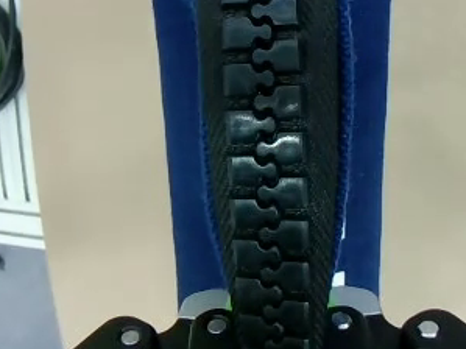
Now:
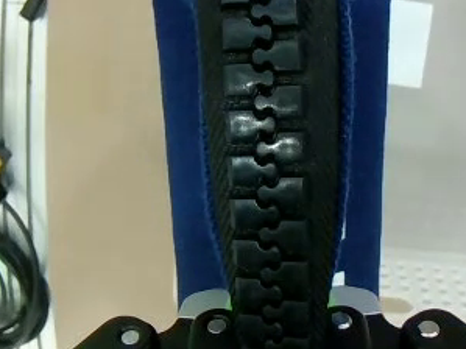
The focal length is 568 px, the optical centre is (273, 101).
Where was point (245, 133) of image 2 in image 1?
moved
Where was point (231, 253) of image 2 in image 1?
on the gripper
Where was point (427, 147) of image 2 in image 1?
out of view
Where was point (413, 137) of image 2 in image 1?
out of view
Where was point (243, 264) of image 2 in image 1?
on the gripper
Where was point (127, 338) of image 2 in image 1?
on the gripper
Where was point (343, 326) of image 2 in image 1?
on the gripper
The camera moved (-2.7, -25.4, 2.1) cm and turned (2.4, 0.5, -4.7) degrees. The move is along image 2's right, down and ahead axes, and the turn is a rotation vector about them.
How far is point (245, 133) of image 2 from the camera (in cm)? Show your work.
In image 1: it moved, so can't triangulate
Estimated depth: about 9.6 cm
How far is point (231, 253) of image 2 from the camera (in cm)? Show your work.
In image 1: it moves with the camera, so can't triangulate
Estimated depth: about 10.0 cm
